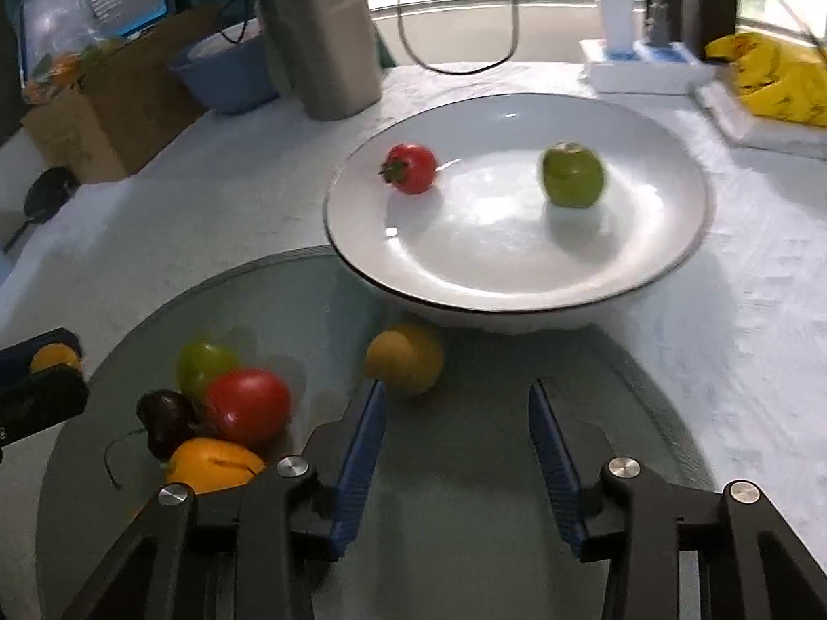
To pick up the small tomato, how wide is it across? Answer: 0.029 metres.
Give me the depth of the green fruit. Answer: 0.175 metres.
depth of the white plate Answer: 0.176 metres.
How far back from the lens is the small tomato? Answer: 0.209 metres.
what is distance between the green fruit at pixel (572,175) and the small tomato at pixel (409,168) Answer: 0.083 metres.
